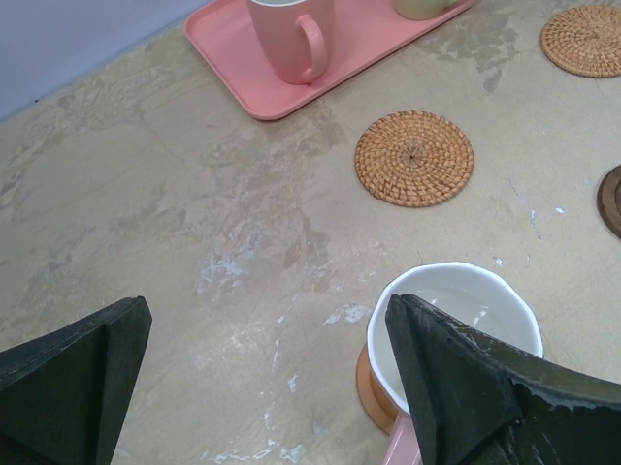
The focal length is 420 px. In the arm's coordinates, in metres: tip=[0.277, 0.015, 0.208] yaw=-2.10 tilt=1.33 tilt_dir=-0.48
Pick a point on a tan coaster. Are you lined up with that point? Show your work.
Tan coaster: pixel (414, 154)
Where the gripper would land if lowered straight down: (328, 389)
Error right in the image ≈ 0.090 m
Error up in the image ≈ 0.204 m
Image right, in the arm's axes = (cos(yaw), sin(yaw)) = (cos(-2.10), sin(-2.10)) = (-0.505, -0.863)
Image up, in the arm's axes = (-sin(yaw), cos(yaw)) = (0.863, -0.505)
Move = error right × image right + error up × image up = 0.090 × (-0.505, -0.863) + 0.204 × (0.863, -0.505) = (0.131, -0.181) m
New position = tip + move = (0.277, 0.015) + (0.131, -0.181) = (0.408, -0.166) m
Length of the move = √(0.131² + (-0.181)²) = 0.223 m
Lined up (within 0.02 m)? 0.223 ≥ 0.02, so no
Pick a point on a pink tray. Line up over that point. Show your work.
Pink tray: pixel (375, 31)
Where the gripper would land if lowered straight down: (328, 389)
Error right in the image ≈ 0.070 m
Error up in the image ≈ 0.381 m
Image right, in the arm's axes = (cos(yaw), sin(yaw)) = (cos(-2.10), sin(-2.10)) = (-0.505, -0.863)
Image up, in the arm's axes = (-sin(yaw), cos(yaw)) = (0.863, -0.505)
Move = error right × image right + error up × image up = 0.070 × (-0.505, -0.863) + 0.381 × (0.863, -0.505) = (0.293, -0.253) m
New position = tip + move = (0.277, 0.015) + (0.293, -0.253) = (0.570, -0.238) m
Length of the move = √(0.293² + (-0.253)²) = 0.387 m
Lined up to begin with (within 0.02 m)? 0.387 ≥ 0.02, so no
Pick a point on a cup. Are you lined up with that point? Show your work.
Cup: pixel (292, 21)
Where the gripper would land if lowered straight down: (328, 389)
Error right in the image ≈ -0.009 m
Error up in the image ≈ 0.296 m
Image right, in the arm's axes = (cos(yaw), sin(yaw)) = (cos(-2.10), sin(-2.10)) = (-0.505, -0.863)
Image up, in the arm's axes = (-sin(yaw), cos(yaw)) = (0.863, -0.505)
Move = error right × image right + error up × image up = -0.009 × (-0.505, -0.863) + 0.296 × (0.863, -0.505) = (0.260, -0.142) m
New position = tip + move = (0.277, 0.015) + (0.260, -0.142) = (0.537, -0.127) m
Length of the move = √(0.260² + (-0.142)²) = 0.296 m
Lined up (within 0.02 m)? 0.296 ≥ 0.02, so no
